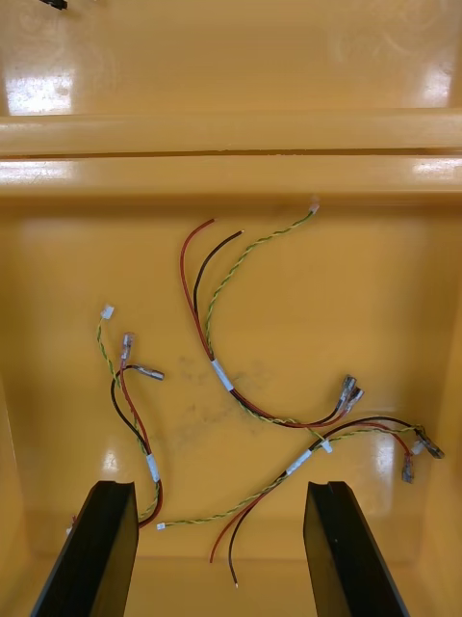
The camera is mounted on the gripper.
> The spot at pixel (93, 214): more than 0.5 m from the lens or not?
No.
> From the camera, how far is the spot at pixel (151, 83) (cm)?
20.7 cm.
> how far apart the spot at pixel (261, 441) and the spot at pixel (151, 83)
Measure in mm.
233 mm.
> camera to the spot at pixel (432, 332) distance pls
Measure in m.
0.241 m.
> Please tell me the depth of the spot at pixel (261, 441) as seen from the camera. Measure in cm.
26.4 cm.
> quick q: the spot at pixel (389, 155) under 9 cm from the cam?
No.
